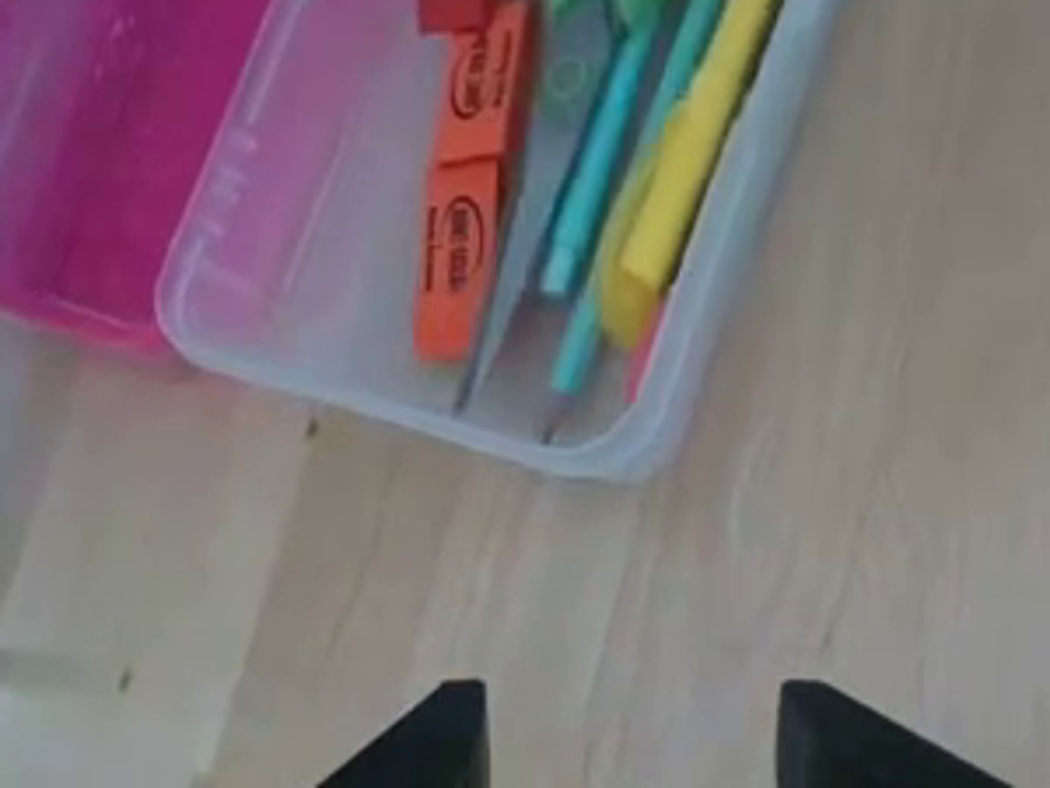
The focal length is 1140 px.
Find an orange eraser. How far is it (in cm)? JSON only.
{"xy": [467, 183], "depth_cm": 26.4}
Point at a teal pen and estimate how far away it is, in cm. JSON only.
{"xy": [568, 372], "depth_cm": 24.6}
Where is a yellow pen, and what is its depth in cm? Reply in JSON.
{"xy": [708, 110], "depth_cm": 24.2}
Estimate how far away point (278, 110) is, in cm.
28.2
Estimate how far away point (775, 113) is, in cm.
23.9
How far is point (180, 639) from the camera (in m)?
0.286
